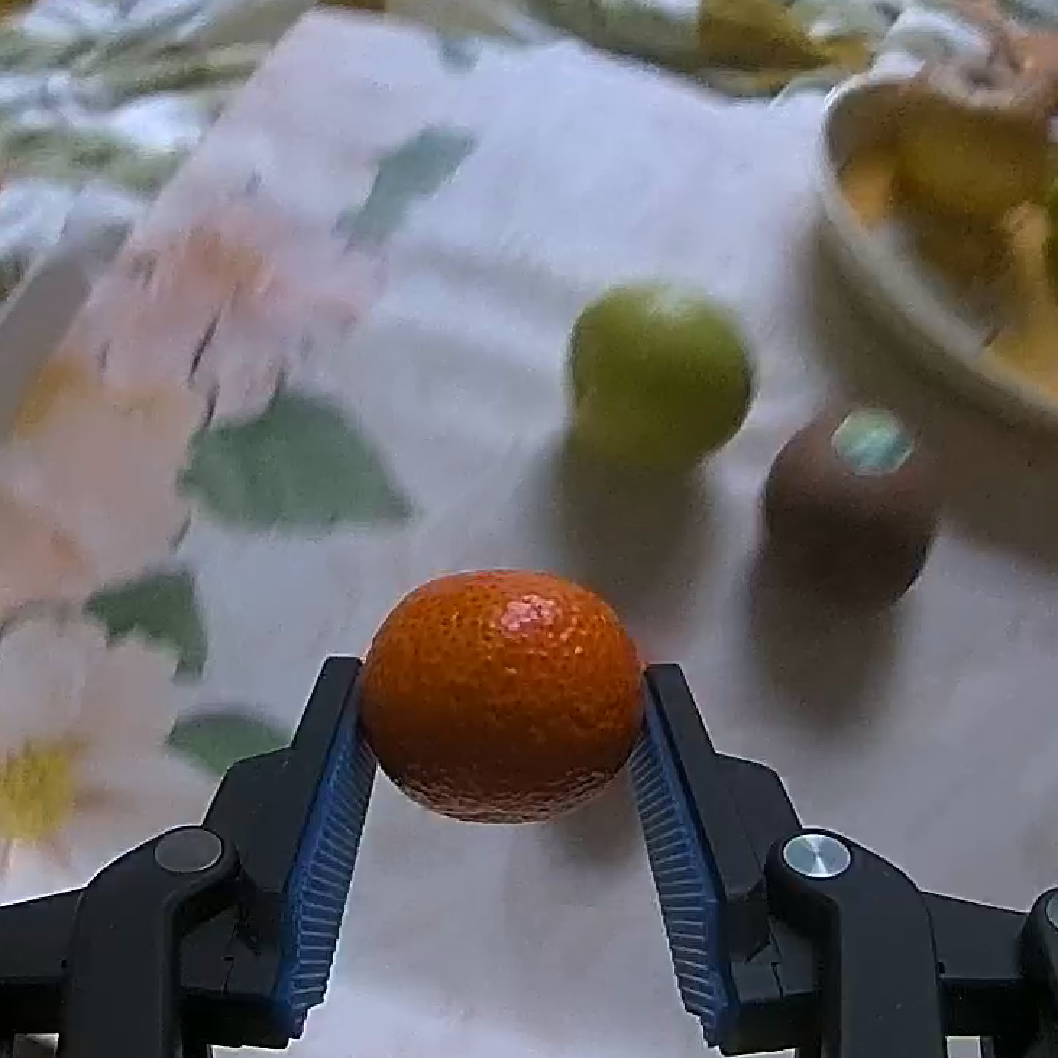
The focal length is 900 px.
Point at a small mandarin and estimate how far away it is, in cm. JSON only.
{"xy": [501, 696], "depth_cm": 9.7}
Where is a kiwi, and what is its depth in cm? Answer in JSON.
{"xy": [851, 498], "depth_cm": 22.4}
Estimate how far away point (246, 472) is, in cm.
25.1
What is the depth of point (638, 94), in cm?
37.2
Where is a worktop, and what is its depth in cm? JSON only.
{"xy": [514, 1022], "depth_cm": 18.1}
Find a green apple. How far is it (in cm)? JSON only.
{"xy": [659, 371], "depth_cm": 23.1}
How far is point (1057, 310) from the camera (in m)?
0.326
